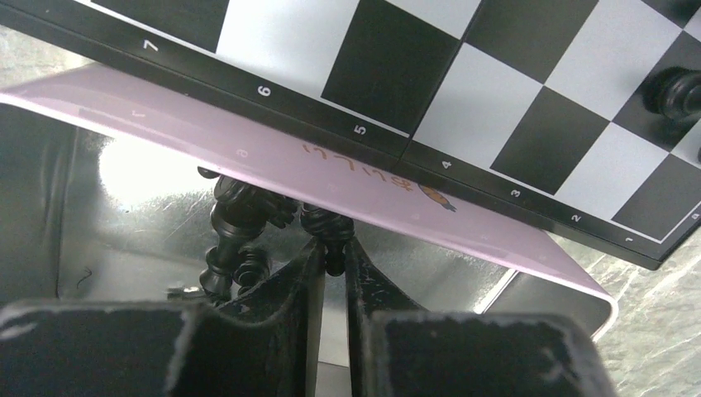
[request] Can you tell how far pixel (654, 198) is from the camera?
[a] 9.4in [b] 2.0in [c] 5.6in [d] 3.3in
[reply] c
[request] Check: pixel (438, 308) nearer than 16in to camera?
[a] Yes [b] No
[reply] a
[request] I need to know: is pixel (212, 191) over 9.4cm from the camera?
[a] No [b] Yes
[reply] b
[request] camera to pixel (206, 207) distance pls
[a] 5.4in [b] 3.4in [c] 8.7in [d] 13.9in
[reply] a
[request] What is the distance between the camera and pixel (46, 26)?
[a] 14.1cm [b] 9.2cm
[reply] b
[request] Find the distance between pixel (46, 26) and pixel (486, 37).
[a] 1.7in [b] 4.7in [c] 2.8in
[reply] b
